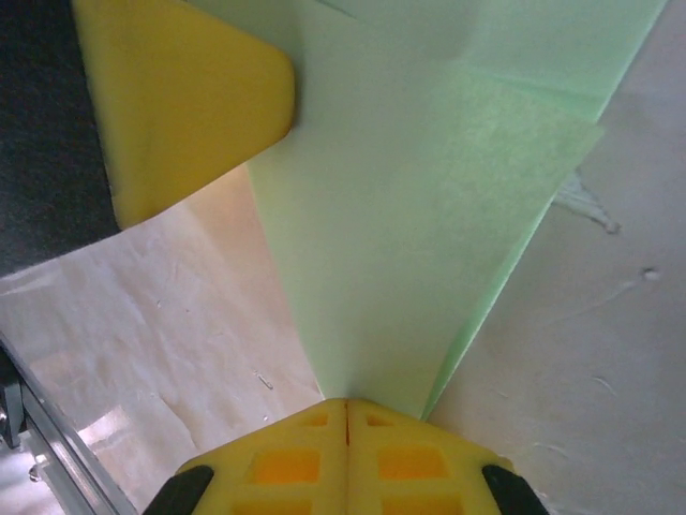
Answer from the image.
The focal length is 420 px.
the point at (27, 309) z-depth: 23.4 cm
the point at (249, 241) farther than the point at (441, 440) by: 3.3 cm
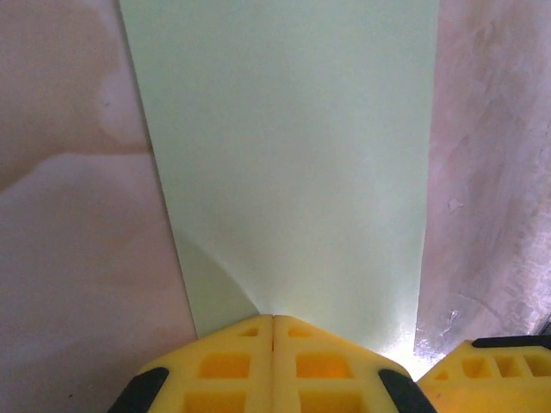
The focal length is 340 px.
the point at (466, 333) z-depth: 20.8 cm
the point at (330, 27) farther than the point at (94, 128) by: 2.6 cm
